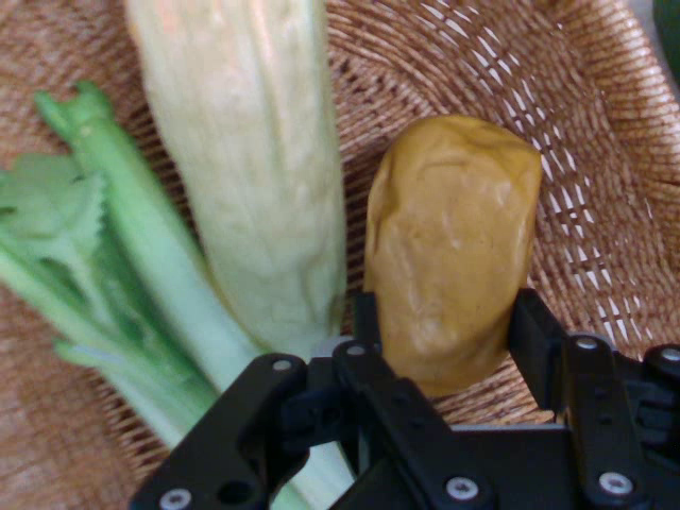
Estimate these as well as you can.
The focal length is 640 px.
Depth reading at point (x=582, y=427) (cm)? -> Approx. 10.9 centimeters
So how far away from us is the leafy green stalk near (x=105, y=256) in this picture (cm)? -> Approx. 21.4 centimeters
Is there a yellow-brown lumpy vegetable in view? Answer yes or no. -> Yes
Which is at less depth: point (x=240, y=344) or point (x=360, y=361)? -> Point (x=360, y=361)
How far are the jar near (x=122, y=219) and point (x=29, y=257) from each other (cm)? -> No jar visible
